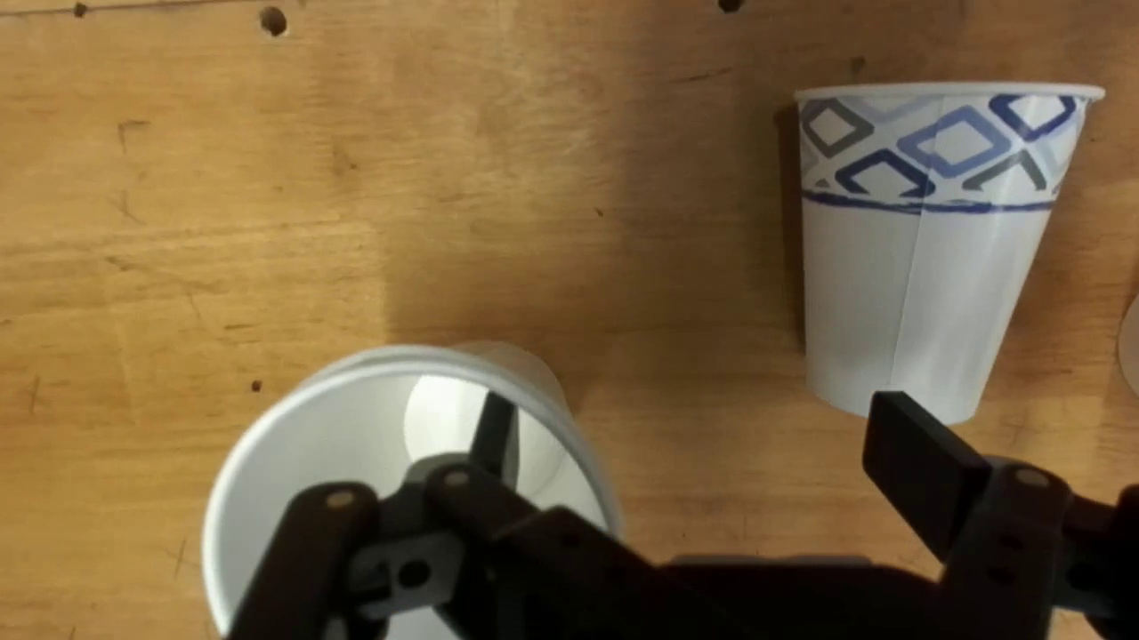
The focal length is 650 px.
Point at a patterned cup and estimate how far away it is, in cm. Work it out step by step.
Position in the image: (891, 293)
Edges: (950, 82), (955, 423)
Size in the image = √((955 − 950)² + (423 − 82)²) = 341 px
True size ≈ 9.7 cm
Distance from the camera = focal length × true size / size in the image = 650 × 9.7 / 341 = 18.5 cm
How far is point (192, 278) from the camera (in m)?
0.25
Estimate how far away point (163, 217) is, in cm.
24.4
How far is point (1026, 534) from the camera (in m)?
0.09
